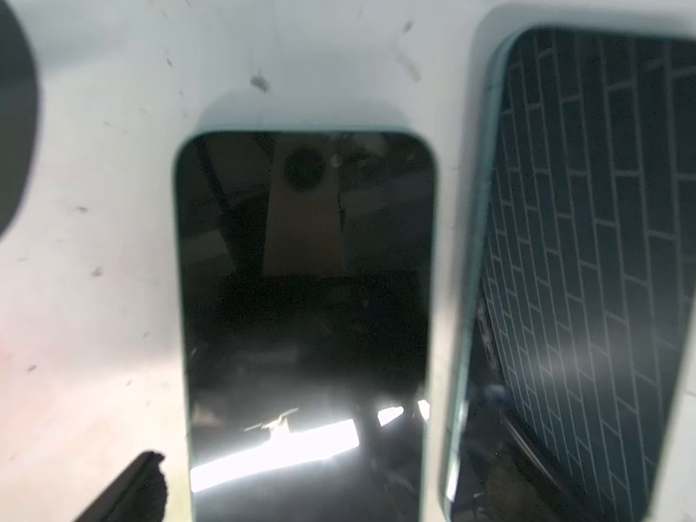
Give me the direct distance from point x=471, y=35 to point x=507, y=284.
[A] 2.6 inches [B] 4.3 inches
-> A
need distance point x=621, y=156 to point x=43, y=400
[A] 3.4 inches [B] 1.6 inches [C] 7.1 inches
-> C
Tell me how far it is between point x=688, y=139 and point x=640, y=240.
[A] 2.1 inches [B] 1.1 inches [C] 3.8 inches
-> B
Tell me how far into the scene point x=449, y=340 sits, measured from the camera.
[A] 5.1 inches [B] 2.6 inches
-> A
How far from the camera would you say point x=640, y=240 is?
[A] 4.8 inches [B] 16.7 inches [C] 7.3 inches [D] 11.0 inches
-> A
